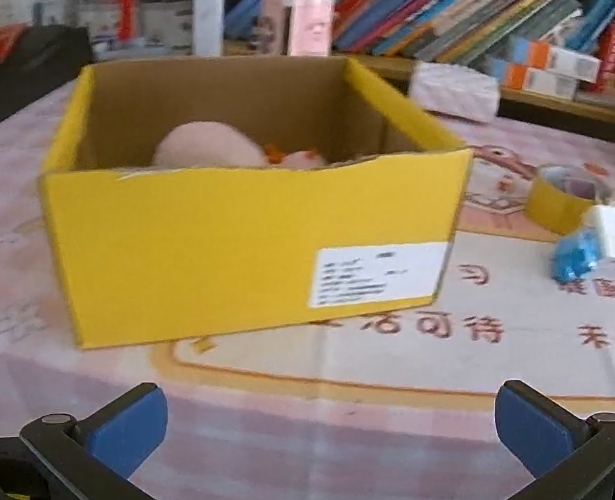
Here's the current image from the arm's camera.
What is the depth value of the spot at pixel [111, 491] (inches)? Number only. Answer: 2.7
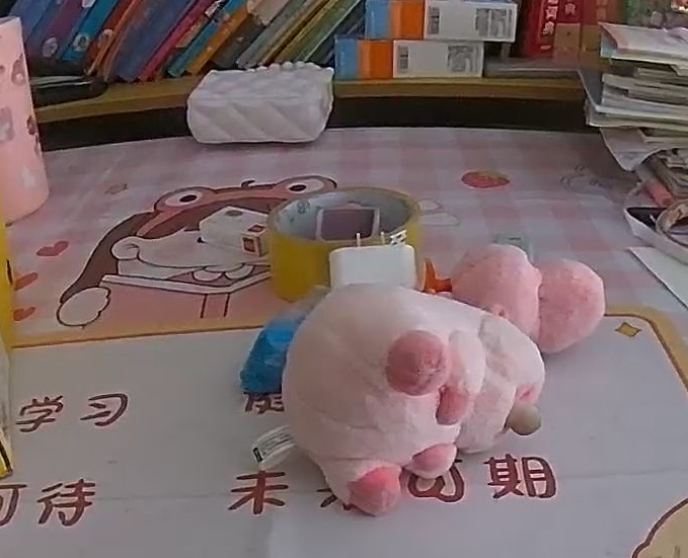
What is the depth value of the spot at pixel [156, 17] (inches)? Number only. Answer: 30.3
